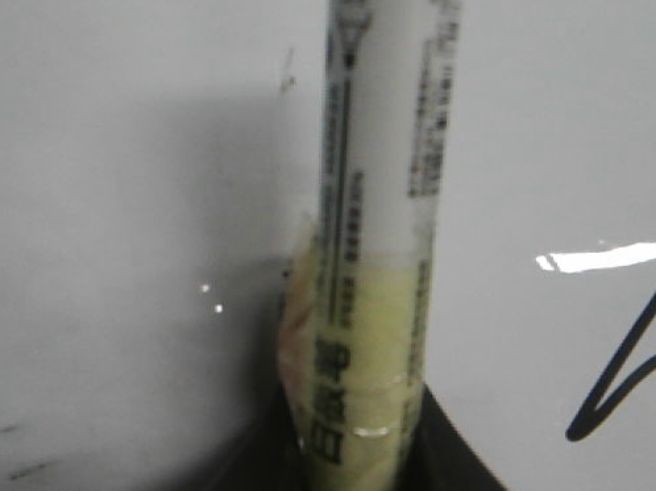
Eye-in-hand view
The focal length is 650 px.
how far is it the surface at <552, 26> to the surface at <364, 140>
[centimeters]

It's about 8.0 cm.

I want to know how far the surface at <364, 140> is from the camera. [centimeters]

It's 7.6 cm away.

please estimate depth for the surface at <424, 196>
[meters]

Depth: 0.079 m.

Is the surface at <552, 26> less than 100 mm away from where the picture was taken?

no

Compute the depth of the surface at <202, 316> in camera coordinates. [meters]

Maybe 0.120 m.

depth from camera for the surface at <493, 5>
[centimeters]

I'd say 13.1 cm.

